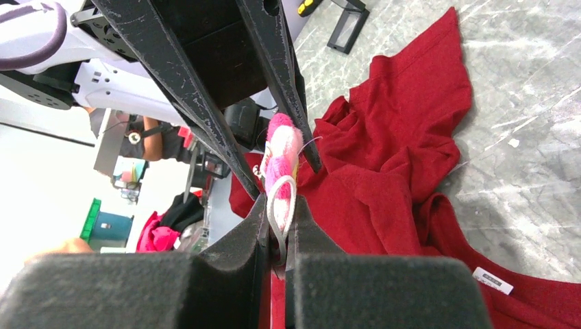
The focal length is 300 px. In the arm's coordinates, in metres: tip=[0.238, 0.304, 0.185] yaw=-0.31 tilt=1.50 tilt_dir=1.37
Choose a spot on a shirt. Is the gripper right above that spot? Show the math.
Shirt: at (406, 92)
Going straight down, the gripper lands at: (473, 250)
Error right in the picture: about -0.018 m
Error up in the picture: about 0.181 m
Picture right, in the arm's axes = (cos(yaw), sin(yaw)) = (cos(-0.31), sin(-0.31)) = (0.952, -0.305)
Picture up, in the arm's axes = (-sin(yaw), cos(yaw)) = (0.305, 0.952)
Move = error right * picture right + error up * picture up = -0.018 * (0.952, -0.305) + 0.181 * (0.305, 0.952) = (0.038, 0.178) m
Target = tip + move = (0.238, 0.304) + (0.038, 0.178) = (0.276, 0.482) m
Length of the move = sqrt(0.038^2 + 0.178^2) = 0.182 m
Lined up (within 0.02 m)? 0.182 >= 0.02, so no
